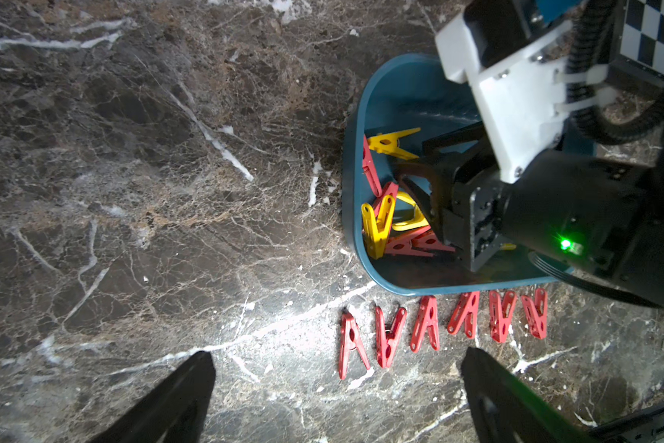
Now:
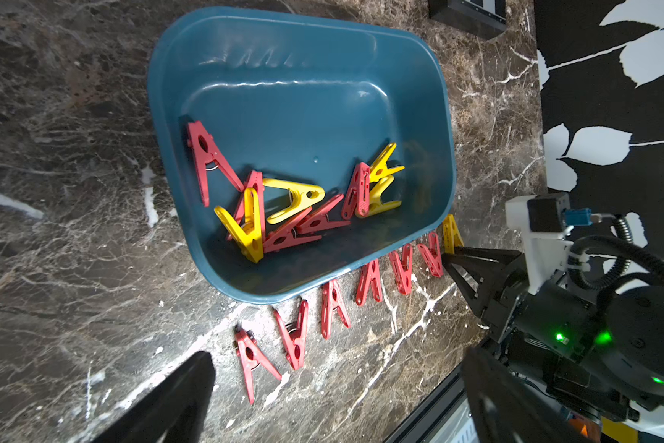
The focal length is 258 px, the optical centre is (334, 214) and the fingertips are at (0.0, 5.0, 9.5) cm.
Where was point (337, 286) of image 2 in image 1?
[435, 306]
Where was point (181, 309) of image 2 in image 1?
[311, 277]
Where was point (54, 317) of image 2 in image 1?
[239, 251]
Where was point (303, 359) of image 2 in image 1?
[390, 362]
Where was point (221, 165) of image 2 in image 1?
[370, 172]
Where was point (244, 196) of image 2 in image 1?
[382, 201]
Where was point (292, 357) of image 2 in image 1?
[383, 355]
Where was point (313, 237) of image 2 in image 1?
[425, 253]
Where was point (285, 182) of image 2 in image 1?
[413, 198]
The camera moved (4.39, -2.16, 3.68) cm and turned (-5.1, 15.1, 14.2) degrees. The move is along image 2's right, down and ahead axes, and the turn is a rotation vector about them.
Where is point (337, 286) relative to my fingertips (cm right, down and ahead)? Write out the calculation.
Match in image 1: (435, 306)
Lens distortion: small
Without the rotation = (435, 306) rotated by (5.1, -15.1, -14.2) degrees = (376, 259)
Parallax in x = 376 − 337 = 39 px
Pixels from centre = 376 − 334 = 42 px
Depth = (focal length × move right − pixels from centre × move ahead) / parallax = (258 × 4.39 − 42 × 3.68) / 39 = (1132.62 − 154.56) / 39 = 978.06 / 39 = 25.1 cm
Right of the camera ≈ 0.2 cm
Down from the camera ≈ 6.5 cm
Offset = (right, down, depth) − fingertips = (0.2, 6.5, 25.1) − (0.0, 5.0, 9.5) = (0.2, 1.5, 15.6) cm
Would closing now pinch that exact spot? no
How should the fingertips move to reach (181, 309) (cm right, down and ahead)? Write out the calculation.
Match in image 1: (311, 277)
Lens distortion: small
Without the rotation = (311, 277) rotated by (5.1, -15.1, -14.2) degrees = (255, 268)
Parallax in x = 255 − 181 = 74 px
Pixels from centre = 255 − 334 = -79 px
Depth = (focal length × move right − pixels from centre × move ahead) / parallax = (258 × 4.39 − (-79) × 3.68) / 74 = (1132.62 − (-290.72)) / 74 = 1423.34 / 74 = 19.2 cm
Right of the camera ≈ -11.5 cm
Down from the camera ≈ 6.6 cm
Offset = (right, down, depth) − fingertips = (-11.5, 6.6, 19.2) − (0.0, 5.0, 9.5) = (-11.5, 1.6, 9.7) cm
Would closing now pinch that exact spot? no
